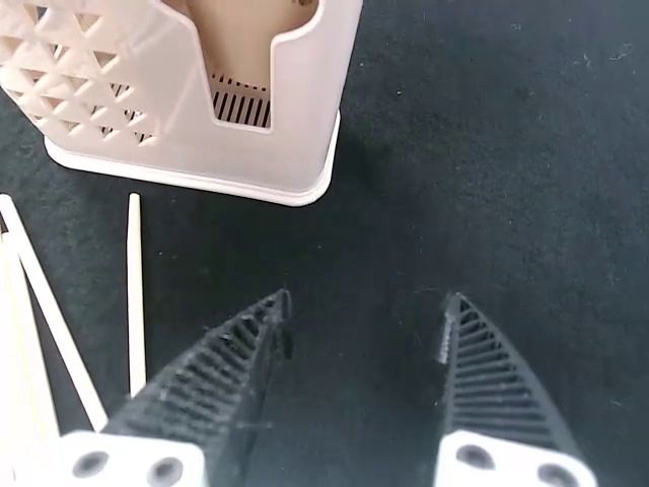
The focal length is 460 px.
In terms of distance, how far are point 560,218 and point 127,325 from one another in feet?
0.677

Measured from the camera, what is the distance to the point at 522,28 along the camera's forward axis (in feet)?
0.878

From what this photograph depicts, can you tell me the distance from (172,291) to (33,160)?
0.094 metres

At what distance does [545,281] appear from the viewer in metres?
0.214

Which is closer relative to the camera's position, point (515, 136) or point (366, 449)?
point (366, 449)

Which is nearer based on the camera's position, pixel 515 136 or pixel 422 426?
pixel 422 426

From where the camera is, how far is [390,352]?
200mm

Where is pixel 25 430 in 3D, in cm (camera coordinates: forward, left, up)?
(17.8, 11.3, -7.5)

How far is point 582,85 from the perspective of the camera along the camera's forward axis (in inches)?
10.08

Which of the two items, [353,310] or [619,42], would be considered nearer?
[353,310]

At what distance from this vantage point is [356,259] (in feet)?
0.695

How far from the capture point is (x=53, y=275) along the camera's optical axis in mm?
200

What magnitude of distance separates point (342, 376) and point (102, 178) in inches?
5.63

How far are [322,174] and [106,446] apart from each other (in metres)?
0.166

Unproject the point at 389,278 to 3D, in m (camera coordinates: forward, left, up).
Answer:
(0.211, -0.033, -0.019)

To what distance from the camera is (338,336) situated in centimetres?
20.0

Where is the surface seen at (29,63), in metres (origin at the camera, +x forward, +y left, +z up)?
(0.155, 0.097, 0.058)

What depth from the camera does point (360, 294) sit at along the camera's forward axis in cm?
20.7

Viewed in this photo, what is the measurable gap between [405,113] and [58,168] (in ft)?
0.566

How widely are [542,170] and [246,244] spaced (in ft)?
0.500

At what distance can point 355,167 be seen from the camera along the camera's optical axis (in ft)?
0.749
